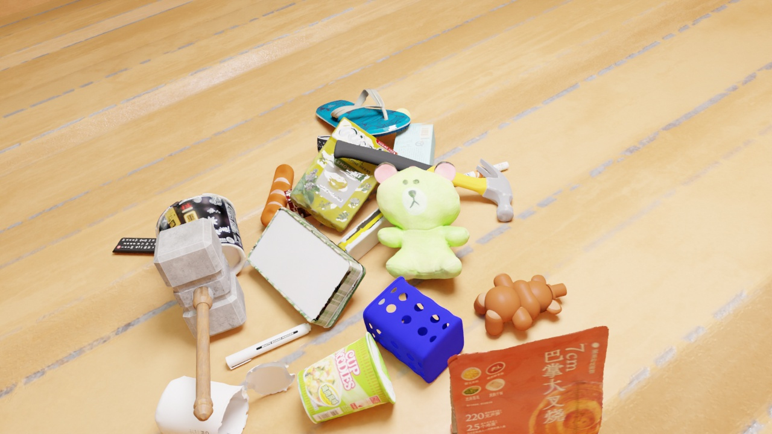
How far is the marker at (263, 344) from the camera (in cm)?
83.2
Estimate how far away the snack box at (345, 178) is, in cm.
99.4
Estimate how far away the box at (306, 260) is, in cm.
88.6
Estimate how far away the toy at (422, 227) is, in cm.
88.7
